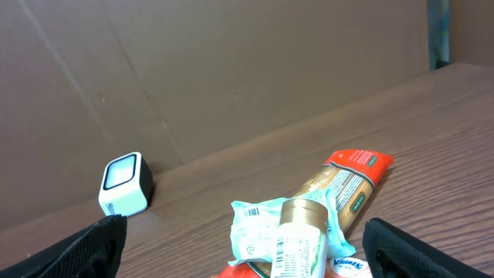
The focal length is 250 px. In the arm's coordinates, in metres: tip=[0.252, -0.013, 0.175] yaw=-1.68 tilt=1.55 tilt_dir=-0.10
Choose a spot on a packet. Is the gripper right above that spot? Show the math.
Packet: at (256, 219)
Where the gripper would land: below the image
Gap right in the image ≈ -0.035 m
Gap up in the image ≈ 0.149 m
Image right, in the arm's axes = (cos(yaw), sin(yaw)) = (cos(-1.68), sin(-1.68)) = (-0.109, -0.994)
Image up, in the arm's axes = (-sin(yaw), cos(yaw)) = (0.994, -0.109)
Move = gap right × image right + gap up × image up = -0.035 × (-0.109, -0.994) + 0.149 × (0.994, -0.109) = (0.152, 0.019) m
New position = tip + move = (0.252, -0.013) + (0.152, 0.019) = (0.404, 0.006) m
Length of the move = √(0.152² + 0.019²) = 0.153 m
Lined up (within 0.02 m)? 0.153 ≥ 0.02, so no
